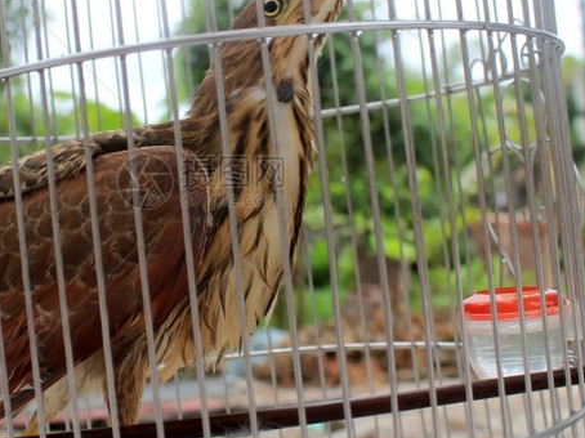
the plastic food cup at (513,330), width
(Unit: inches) Just about 1.8 in.
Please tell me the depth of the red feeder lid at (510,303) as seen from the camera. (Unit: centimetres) The red feeder lid at (510,303) sits about 54.8 cm away.
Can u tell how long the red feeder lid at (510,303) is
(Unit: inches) It's 1.8 in long.
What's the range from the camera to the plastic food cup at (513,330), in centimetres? About 54.3 cm from the camera.
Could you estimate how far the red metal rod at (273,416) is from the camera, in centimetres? Somewhere near 45.0 cm.
